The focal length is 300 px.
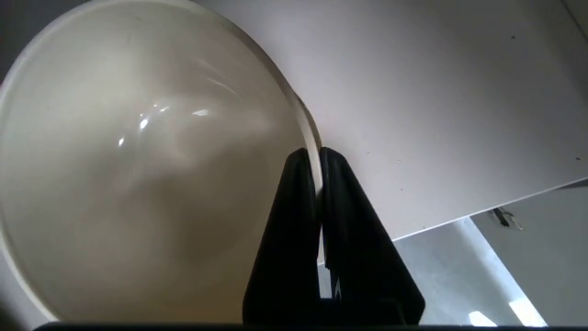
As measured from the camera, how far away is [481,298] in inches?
18.48

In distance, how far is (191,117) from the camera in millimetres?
177

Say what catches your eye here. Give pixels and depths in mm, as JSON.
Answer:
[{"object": "bowl", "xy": [138, 192], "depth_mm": 176}]

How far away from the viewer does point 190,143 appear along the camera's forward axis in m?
0.18

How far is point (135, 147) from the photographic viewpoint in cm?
17.6

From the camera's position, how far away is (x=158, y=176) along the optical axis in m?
0.18

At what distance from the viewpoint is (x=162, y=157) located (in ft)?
0.59

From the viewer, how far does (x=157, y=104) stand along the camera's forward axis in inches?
6.80

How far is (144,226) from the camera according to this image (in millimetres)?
173
